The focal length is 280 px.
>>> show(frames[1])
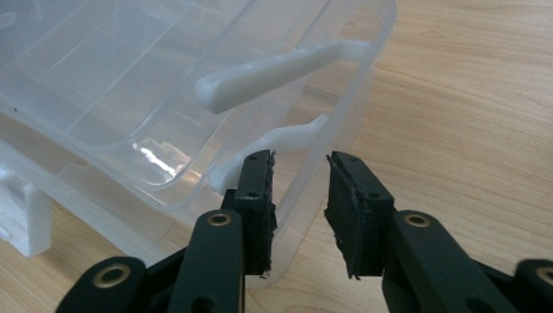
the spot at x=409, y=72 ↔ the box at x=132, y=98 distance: 26.3 cm
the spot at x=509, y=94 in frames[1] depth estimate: 23.3 cm
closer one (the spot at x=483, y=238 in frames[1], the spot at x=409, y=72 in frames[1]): the spot at x=483, y=238 in frames[1]
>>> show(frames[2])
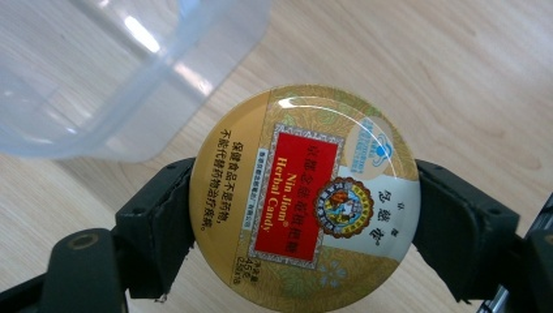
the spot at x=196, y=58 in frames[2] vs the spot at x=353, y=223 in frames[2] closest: the spot at x=353, y=223 in frames[2]
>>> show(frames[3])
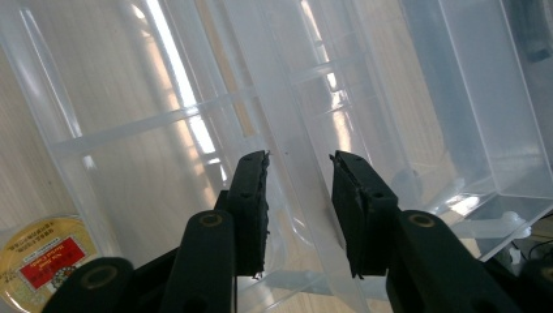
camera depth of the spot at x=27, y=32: 22.1 cm
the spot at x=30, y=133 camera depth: 21.9 cm
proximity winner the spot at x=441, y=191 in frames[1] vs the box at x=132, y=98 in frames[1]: the spot at x=441, y=191 in frames[1]
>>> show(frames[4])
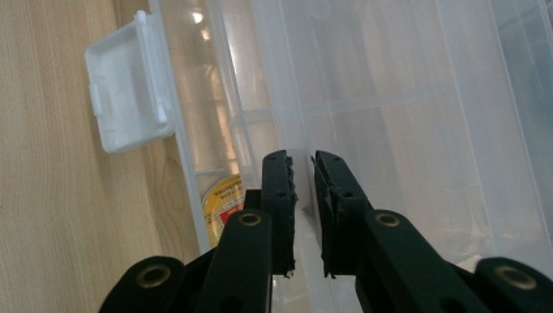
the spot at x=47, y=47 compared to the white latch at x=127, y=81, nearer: the white latch at x=127, y=81
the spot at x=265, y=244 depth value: 6.4 cm
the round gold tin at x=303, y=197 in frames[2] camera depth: 7.8 cm
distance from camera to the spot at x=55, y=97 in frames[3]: 22.5 cm
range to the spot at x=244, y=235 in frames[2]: 7.9 cm
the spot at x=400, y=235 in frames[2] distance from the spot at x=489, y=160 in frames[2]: 22.5 cm
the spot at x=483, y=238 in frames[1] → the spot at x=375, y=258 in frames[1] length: 15.3 cm
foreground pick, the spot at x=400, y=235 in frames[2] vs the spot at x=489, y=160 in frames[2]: the spot at x=400, y=235 in frames[2]
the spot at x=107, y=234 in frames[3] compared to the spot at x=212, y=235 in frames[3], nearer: the spot at x=212, y=235 in frames[3]
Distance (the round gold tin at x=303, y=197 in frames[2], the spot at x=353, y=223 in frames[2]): 1.6 cm
